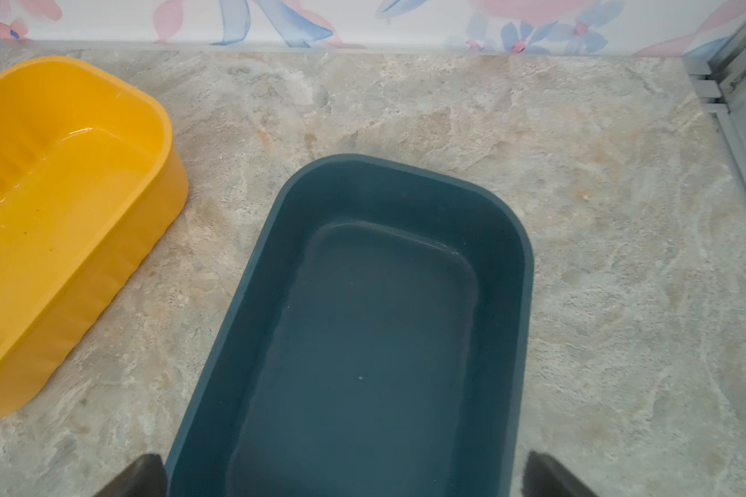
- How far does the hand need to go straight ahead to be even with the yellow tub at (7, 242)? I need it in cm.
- About 21.8 cm
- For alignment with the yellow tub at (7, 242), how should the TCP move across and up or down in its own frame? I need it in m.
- Left by 0.267 m, then down by 0.039 m
